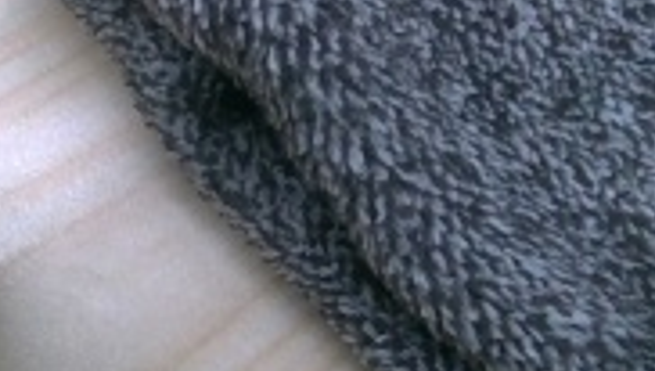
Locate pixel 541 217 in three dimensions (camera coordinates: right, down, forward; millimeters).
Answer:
(22, 3, 87)

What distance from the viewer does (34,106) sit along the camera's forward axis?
0.108 metres

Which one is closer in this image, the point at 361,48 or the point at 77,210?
the point at 361,48

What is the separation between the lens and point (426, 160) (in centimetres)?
8.2

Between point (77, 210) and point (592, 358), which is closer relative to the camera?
point (592, 358)

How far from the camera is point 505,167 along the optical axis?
0.287 ft

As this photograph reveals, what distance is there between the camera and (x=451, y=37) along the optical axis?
9.0cm

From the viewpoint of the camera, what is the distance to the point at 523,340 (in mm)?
80

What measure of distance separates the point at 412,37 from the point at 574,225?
0.088 feet

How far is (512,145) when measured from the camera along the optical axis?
89 mm

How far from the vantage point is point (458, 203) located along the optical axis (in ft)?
0.267

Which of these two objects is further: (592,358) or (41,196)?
(41,196)

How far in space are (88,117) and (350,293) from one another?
4.7cm

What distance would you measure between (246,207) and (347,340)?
0.072 ft

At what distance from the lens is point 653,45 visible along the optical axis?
96 mm

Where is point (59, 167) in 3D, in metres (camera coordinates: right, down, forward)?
(-0.037, -0.003, 0.105)

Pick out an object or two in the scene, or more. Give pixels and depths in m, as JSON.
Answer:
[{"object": "towel", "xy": [584, 27], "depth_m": 0.096}]

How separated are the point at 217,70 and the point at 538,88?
0.120 feet
